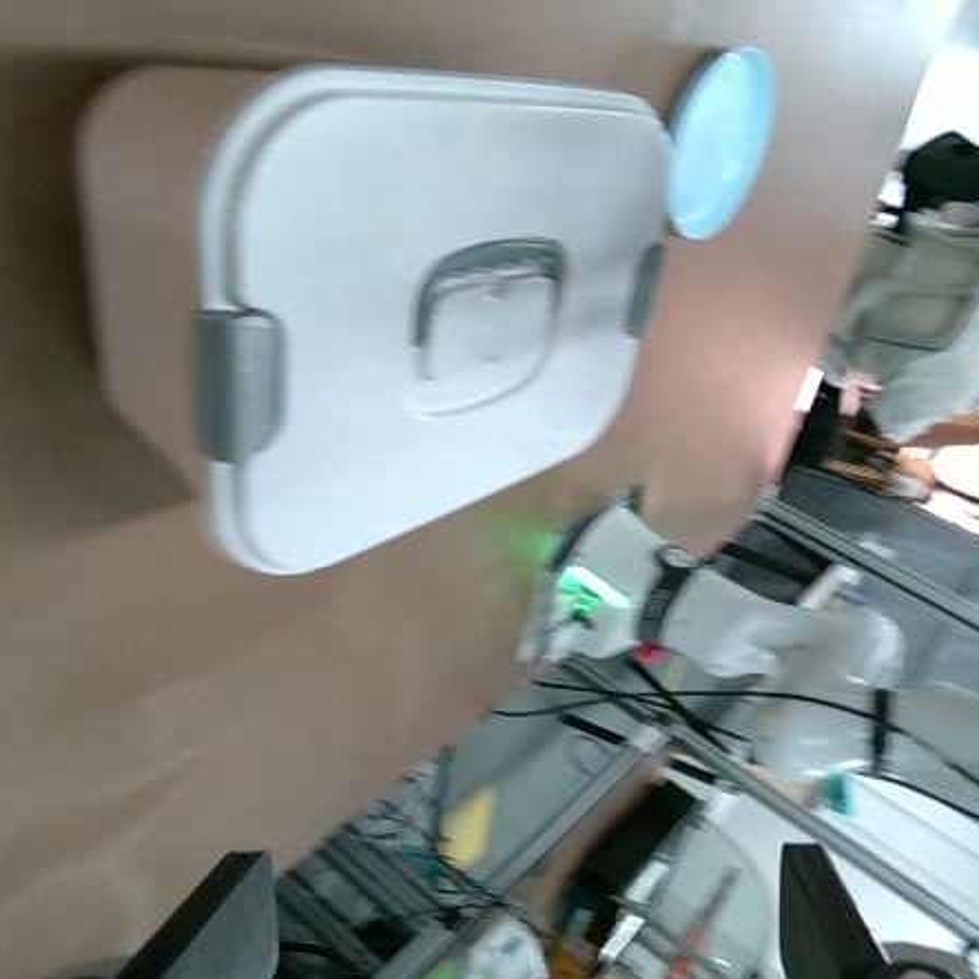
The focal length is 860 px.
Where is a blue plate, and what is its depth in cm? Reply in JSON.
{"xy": [720, 122], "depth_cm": 85.8}
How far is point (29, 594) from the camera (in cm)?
49.9
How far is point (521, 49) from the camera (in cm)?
60.6
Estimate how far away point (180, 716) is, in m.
0.65
